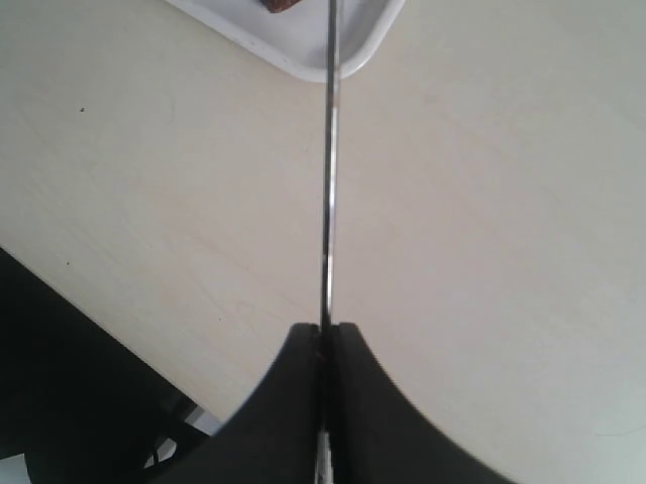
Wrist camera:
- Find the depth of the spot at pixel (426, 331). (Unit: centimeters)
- roughly 26.3 centimeters
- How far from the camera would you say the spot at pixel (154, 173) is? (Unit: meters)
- roughly 0.264 meters
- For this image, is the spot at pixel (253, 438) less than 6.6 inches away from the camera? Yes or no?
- yes
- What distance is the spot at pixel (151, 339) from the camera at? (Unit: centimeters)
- roughly 27.2 centimeters
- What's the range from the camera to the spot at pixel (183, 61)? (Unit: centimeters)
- roughly 25.9 centimeters
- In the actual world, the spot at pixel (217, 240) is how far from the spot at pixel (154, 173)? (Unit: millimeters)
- roughly 48 millimeters
